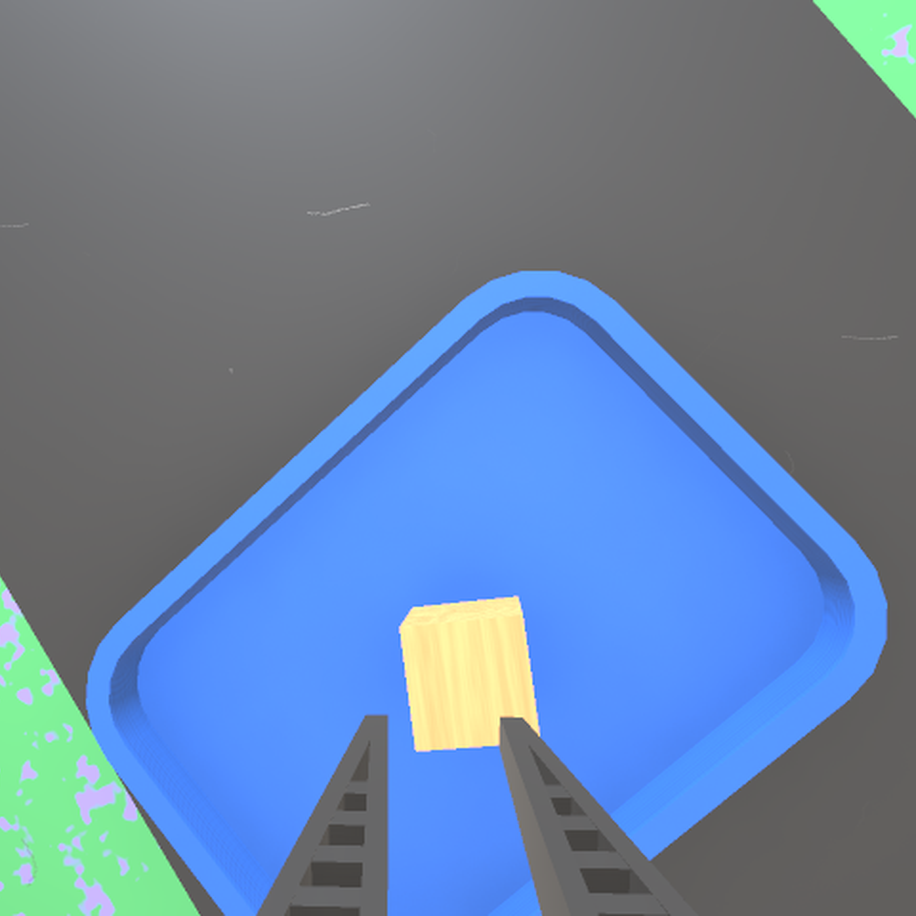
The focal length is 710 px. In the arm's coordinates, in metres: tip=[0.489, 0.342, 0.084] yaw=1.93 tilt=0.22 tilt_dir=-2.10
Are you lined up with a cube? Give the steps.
Cube: pixel (466, 672)
Spot straight below the gripper: (457, 661)
Gap right in the picture: about 0.002 m
Gap up in the picture: about -0.003 m
Picture right, in the arm's axes = (cos(yaw), sin(yaw)) = (cos(1.93), sin(1.93)) = (-0.352, 0.936)
Picture up, in the arm's axes = (-sin(yaw), cos(yaw)) = (-0.936, -0.352)
Move = gap right * picture right + gap up * picture up = 0.002 * (-0.352, 0.936) + (-0.003) * (-0.936, -0.352) = (0.002, 0.003) m
Goal = tip + move = (0.489, 0.342) + (0.002, 0.003) = (0.491, 0.345) m
Distance to move = sqrt(0.002^2 + 0.003^2) = 0.004 m
Lined up (within 0.02 m)? 0.004 < 0.02, so yes
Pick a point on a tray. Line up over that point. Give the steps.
Tray: pixel (479, 500)
Spot straight below the gripper: (457, 661)
Gap right in the picture: about 0.005 m
Gap up in the picture: about 0.039 m
Picture right, in the arm's axes = (cos(yaw), sin(yaw)) = (cos(1.93), sin(1.93)) = (-0.352, 0.936)
Picture up, in the arm's axes = (-sin(yaw), cos(yaw)) = (-0.936, -0.352)
Move = gap right * picture right + gap up * picture up = 0.005 * (-0.352, 0.936) + 0.039 * (-0.936, -0.352) = (-0.038, -0.009) m
Goal = tip + move = (0.489, 0.342) + (-0.038, -0.009) = (0.451, 0.333) m
Distance to move = sqrt((-0.038)^2 + (-0.009)^2) = 0.039 m
Lined up to begin with (within 0.02 m)? 0.039 >= 0.02, so no
